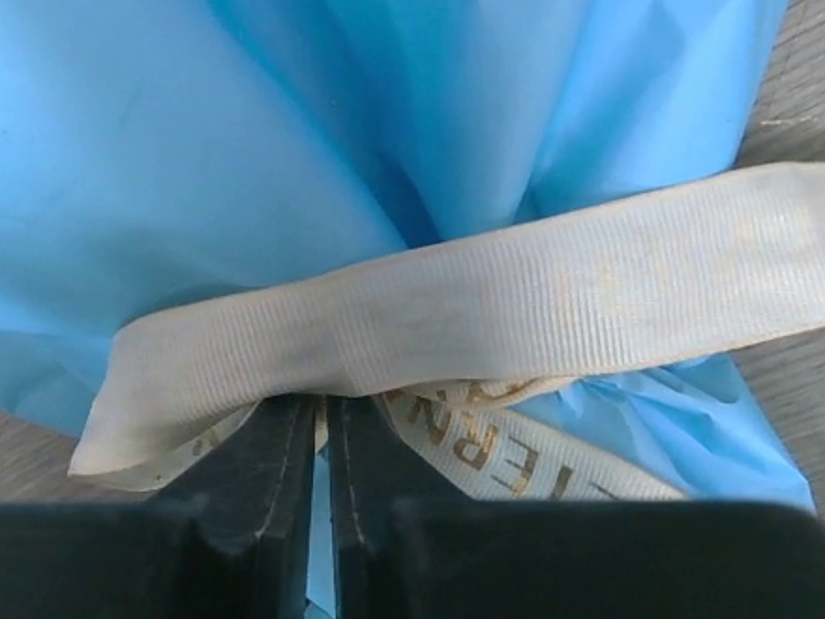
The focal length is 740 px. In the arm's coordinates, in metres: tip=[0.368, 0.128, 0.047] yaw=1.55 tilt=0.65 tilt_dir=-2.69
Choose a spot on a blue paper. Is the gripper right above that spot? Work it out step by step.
Blue paper: at (57, 98)
Where the gripper would land: (364, 342)
Error right in the picture ~ -0.033 m
Error up in the picture ~ 0.057 m
Picture right, in the arm's axes = (cos(yaw), sin(yaw)) = (cos(1.55), sin(1.55)) = (0.021, 1.000)
Picture up, in the arm's axes = (-sin(yaw), cos(yaw)) = (-1.000, 0.021)
Move = error right * picture right + error up * picture up = -0.033 * (0.021, 1.000) + 0.057 * (-1.000, 0.021) = (-0.058, -0.032) m
Target = tip + move = (0.368, 0.128) + (-0.058, -0.032) = (0.310, 0.096) m
Distance to move = sqrt((-0.058)**2 + (-0.032)**2) = 0.066 m
Lined up (within 0.02 m)? 0.066 >= 0.02, so no
